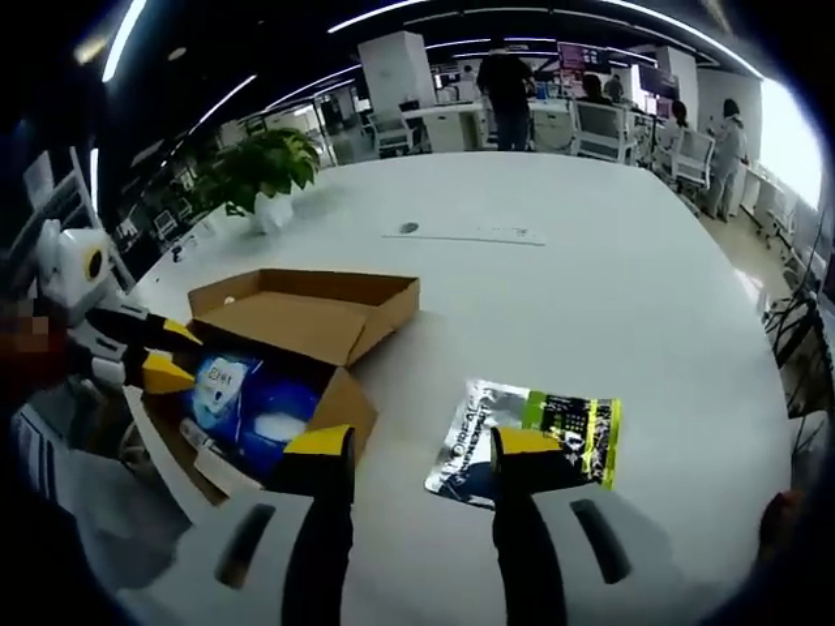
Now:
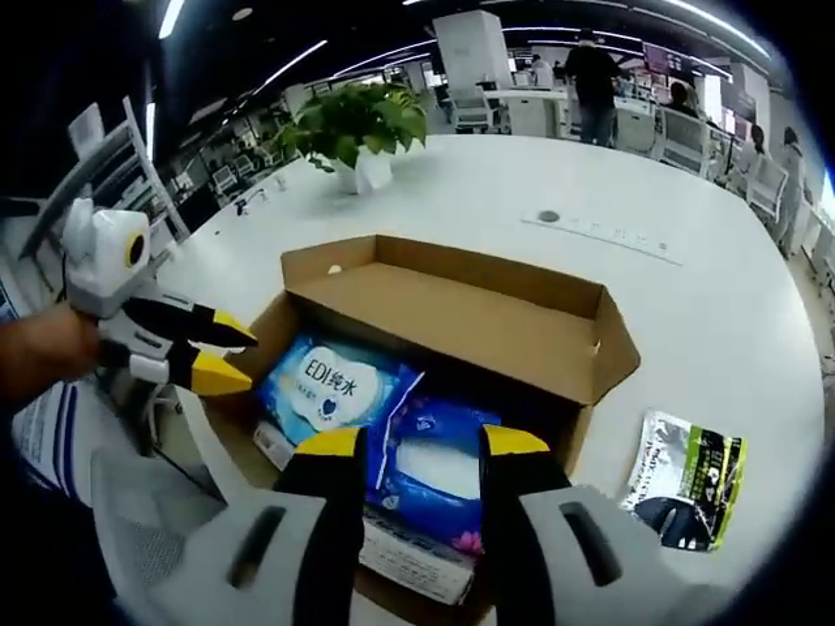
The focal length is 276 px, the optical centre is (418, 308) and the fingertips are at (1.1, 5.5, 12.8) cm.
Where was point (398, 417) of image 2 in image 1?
[248, 393]
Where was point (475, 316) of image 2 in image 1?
[308, 319]
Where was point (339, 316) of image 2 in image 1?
[226, 332]
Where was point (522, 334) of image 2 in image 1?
[333, 326]
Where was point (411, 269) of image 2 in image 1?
[287, 292]
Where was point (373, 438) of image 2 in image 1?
[233, 410]
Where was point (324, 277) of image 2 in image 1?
[221, 306]
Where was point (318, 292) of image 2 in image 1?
[213, 317]
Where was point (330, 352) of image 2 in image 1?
[223, 360]
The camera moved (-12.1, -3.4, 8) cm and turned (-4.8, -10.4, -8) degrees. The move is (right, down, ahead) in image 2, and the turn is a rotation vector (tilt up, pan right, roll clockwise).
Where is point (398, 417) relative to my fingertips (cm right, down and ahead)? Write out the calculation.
Match in image 1: (248, 393)
Lens distortion: too large to triangulate
Depth ≈ 19.3 cm
Right of the camera ≈ -1.4 cm
Down from the camera ≈ 8.2 cm
Offset = (right, down, depth) - fingertips = (-1.4, 8.2, 19.3) - (1.1, 5.5, 12.8) = (-2.5, 2.7, 6.5) cm
Would the fingertips close on that exact spot? no
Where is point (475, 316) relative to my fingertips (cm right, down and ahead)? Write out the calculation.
Match in image 1: (308, 319)
Lens distortion: too large to triangulate
Depth ≈ 23.8 cm
Right of the camera = (x - centre x) * depth / focal length = (475 - 418) * 23.8 / 276 = 4.9 cm
Down from the camera = (y - centre y) * depth / focal length = (316 - 308) * 23.8 / 276 = 0.7 cm
Offset = (right, down, depth) - fingertips = (4.9, 0.7, 23.8) - (1.1, 5.5, 12.8) = (3.8, -4.8, 11.0) cm
Would the fingertips close on that exact spot? no
